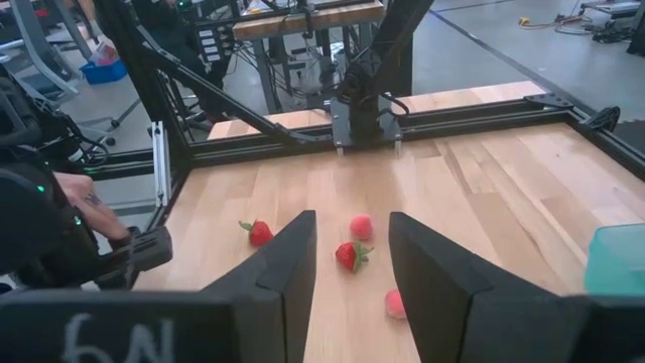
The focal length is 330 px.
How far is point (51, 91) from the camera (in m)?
2.363
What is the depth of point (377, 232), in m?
0.449
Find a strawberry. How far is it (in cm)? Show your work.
Pixel: (353, 252)
Edges: (336, 249), (366, 262)
Span in the image = sqrt((366 - 336)**2 + (262 - 249)**2) = 33 px
Actual span ~ 4.2 cm
Depth = focal length * actual span / span in the image = 330 * 4.2 / 33 = 42.0 cm
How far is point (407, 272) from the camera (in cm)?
8.9
